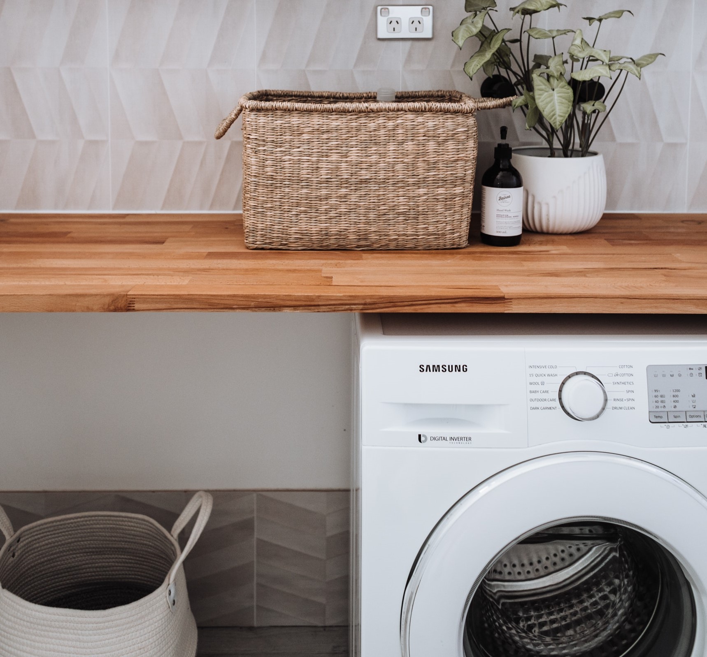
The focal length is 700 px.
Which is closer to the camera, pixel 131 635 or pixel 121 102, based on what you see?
pixel 131 635

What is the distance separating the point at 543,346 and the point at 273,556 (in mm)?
982

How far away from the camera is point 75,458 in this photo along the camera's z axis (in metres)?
1.59

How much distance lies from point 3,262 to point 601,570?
1.07m

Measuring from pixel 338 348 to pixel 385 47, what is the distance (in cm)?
65

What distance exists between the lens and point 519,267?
1112mm

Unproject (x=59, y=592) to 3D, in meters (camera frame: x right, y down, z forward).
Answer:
(-0.63, 0.57, 1.50)

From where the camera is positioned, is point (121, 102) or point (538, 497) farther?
point (121, 102)

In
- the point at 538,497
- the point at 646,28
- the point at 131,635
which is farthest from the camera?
the point at 646,28

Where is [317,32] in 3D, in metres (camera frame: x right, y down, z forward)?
(-0.07, -0.61, 1.45)

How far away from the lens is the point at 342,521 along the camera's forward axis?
5.36ft

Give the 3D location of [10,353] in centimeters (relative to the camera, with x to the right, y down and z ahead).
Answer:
(-76, 6, 155)

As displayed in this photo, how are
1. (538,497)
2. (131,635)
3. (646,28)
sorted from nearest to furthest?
(538,497) → (131,635) → (646,28)

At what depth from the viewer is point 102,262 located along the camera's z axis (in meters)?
1.14

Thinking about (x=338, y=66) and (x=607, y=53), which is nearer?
(x=607, y=53)

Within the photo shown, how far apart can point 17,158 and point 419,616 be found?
1.24 m

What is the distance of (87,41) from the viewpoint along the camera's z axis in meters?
1.46

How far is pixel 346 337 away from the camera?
1557mm

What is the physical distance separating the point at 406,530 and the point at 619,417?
12.7 inches

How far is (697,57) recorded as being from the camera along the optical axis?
1479 millimetres

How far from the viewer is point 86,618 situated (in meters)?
1.20

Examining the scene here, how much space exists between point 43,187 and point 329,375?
2.45ft

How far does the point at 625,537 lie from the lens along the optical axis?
1.06 meters
